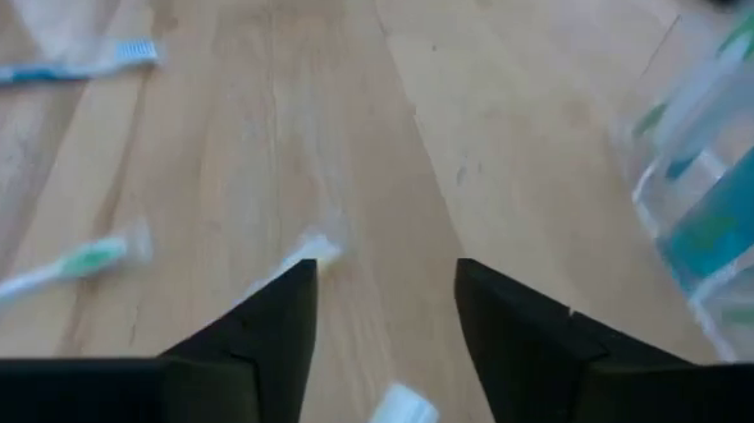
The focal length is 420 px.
> Where does the toothbrush @ (132, 54) sit laterally compared with the fingertips (inches)? Reply in plain English.
The side offset from the fingertips to the toothbrush @ (132, 54) works out to 7.0 inches left.
> Where does the white cap sit laterally compared with the fingertips (inches)? Reply in plain English.
The side offset from the fingertips to the white cap works out to 0.5 inches right.
> Along the gripper's pointing direction, how far is the fingertip plane from the white cap (inches)? Reply in plain English.
Along the tool axis, the white cap sits beyond the tool tip by 1.2 inches.
